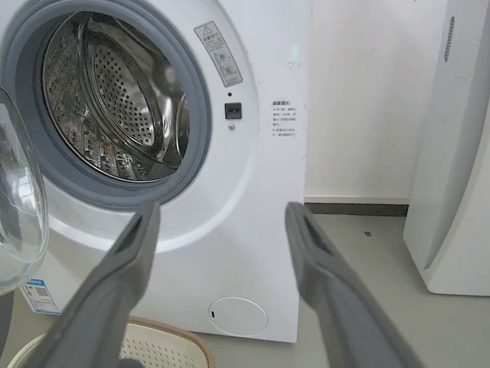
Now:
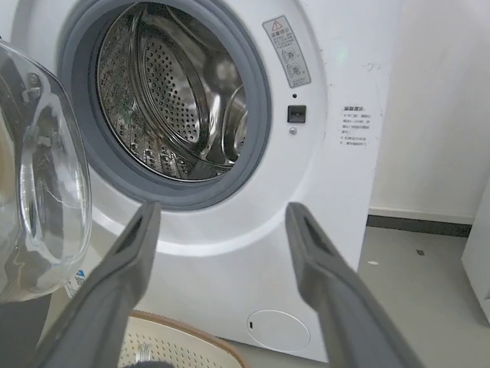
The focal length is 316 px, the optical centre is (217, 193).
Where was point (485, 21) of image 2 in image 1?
[405, 20]
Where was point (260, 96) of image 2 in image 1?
[199, 96]
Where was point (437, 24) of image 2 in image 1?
[364, 24]
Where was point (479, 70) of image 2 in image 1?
[404, 64]
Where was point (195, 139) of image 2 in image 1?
[150, 142]
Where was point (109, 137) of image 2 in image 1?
[60, 144]
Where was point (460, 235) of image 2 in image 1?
[400, 215]
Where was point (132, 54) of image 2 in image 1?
[80, 62]
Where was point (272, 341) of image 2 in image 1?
[234, 328]
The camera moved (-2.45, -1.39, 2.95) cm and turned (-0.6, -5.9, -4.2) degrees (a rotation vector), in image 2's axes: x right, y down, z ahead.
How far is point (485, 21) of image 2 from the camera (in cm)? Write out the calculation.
In image 1: (405, 20)
Lens distortion: too large to triangulate
Estimated depth ≈ 65.6 cm
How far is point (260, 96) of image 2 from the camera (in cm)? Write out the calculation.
In image 1: (199, 96)
Lens distortion: small
With the camera's turn undone = (199, 96) rotated by (0.6, 5.9, 4.2) degrees = (239, 92)
Shift in x = 239 − 260 = -21 px
Pixels from centre = 239 − 217 = 22 px
Depth = (focal length × move right − pixels from centre × move ahead) ÷ shift = (316 × (-2.45) − 22 × 2.95) ÷ (-21) = (-774.2 − 64.9) ÷ (-21) = -839.1 ÷ (-21) = 40.0 cm
